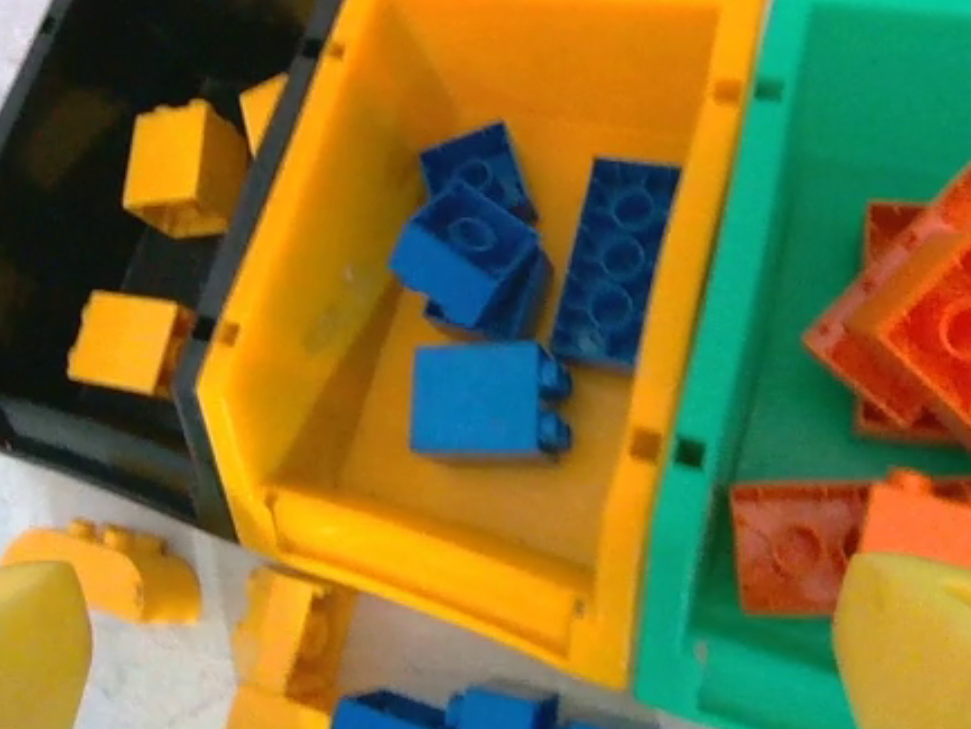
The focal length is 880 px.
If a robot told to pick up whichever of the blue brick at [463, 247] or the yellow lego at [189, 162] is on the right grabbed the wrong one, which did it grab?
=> The yellow lego.
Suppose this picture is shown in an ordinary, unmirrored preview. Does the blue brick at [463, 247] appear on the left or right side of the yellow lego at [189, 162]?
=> Right.
